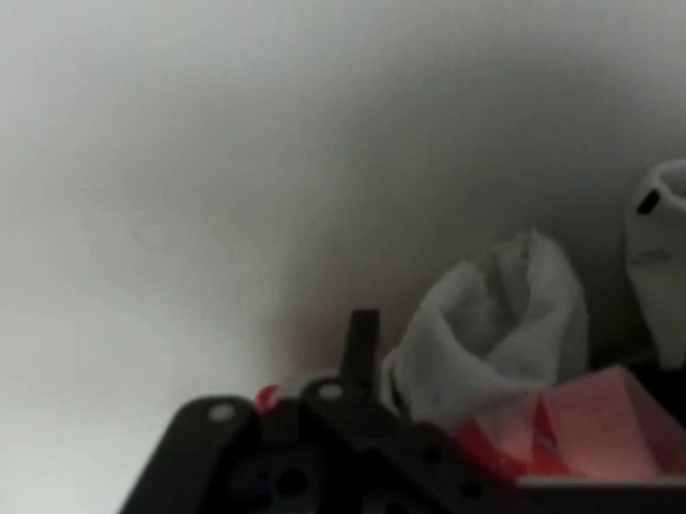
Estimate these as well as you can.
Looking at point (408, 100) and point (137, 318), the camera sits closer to point (408, 100).
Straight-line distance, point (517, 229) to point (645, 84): 50 mm.
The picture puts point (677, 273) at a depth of 173 mm.
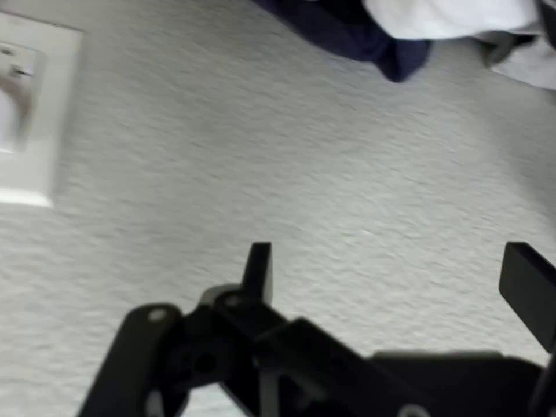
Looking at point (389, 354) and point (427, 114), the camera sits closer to point (389, 354).
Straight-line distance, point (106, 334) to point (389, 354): 158 mm.
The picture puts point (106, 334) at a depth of 208 mm.
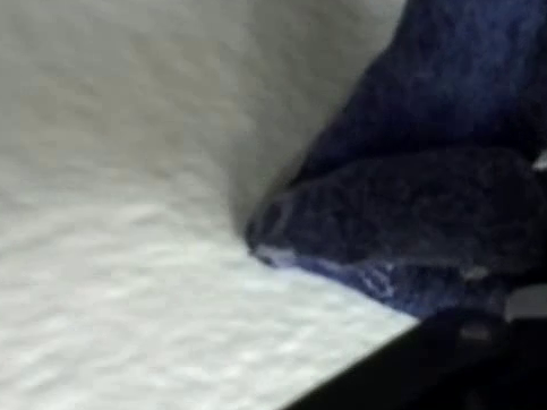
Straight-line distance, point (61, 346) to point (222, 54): 74 mm.
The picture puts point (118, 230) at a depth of 190 mm.
